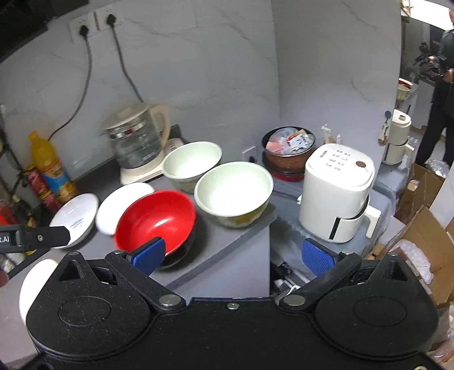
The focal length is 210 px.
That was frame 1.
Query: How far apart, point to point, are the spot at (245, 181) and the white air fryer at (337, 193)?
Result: Taking depth into account, the spot at (245, 181) and the white air fryer at (337, 193) are 0.250 metres apart.
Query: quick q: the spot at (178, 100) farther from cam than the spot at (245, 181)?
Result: yes
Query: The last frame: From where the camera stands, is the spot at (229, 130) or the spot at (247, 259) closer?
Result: Of the spot at (229, 130) and the spot at (247, 259), the shallower in depth is the spot at (247, 259).
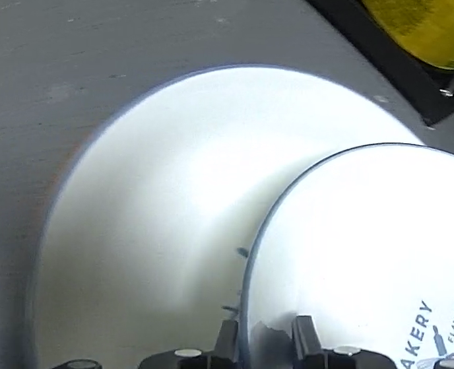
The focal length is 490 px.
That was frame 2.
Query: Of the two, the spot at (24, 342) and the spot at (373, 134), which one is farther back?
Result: Of the spot at (24, 342) and the spot at (373, 134), the camera is farther from the spot at (373, 134).
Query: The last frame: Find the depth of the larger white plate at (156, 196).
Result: The picture puts the larger white plate at (156, 196) at a depth of 0.190 metres.
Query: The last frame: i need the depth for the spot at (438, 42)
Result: In camera coordinates, the spot at (438, 42) has a depth of 0.256 metres.
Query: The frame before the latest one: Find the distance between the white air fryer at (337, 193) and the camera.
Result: The white air fryer at (337, 193) has a depth from the camera of 0.501 metres.
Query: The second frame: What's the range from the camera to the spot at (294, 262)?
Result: From the lens, the spot at (294, 262) is about 0.167 metres away.
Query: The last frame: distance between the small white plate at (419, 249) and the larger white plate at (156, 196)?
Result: As the crow flies, the small white plate at (419, 249) to the larger white plate at (156, 196) is 0.108 metres.
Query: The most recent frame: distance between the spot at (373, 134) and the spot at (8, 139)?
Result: In the real scene, the spot at (373, 134) and the spot at (8, 139) are separated by 0.167 metres, point to point.
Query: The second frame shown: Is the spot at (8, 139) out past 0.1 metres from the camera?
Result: yes
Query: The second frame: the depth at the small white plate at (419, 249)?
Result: The depth of the small white plate at (419, 249) is 0.189 metres.
